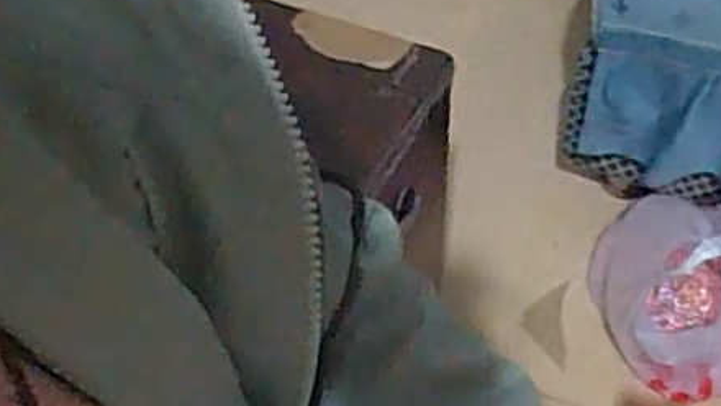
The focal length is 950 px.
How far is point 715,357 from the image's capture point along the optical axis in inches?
39.09

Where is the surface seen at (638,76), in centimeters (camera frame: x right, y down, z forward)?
(27.8, -12.6, 94.2)

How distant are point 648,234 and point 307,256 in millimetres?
828

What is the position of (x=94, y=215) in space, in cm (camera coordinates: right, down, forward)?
(-5.9, 0.3, 22.4)

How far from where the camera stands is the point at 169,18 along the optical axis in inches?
10.20

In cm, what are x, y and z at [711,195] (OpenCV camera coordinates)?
(40.4, -0.9, 106.1)

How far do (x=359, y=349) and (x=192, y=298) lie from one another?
0.117 m

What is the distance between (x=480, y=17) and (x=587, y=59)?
495 mm

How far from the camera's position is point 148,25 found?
25.1 centimetres

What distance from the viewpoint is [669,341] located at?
3.070ft

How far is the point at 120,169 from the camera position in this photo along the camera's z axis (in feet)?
0.765

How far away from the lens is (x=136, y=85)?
242 millimetres

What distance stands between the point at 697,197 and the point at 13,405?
971 millimetres

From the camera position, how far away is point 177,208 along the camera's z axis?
24.5 cm

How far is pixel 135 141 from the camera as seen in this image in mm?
238

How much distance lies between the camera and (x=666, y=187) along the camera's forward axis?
107.8cm
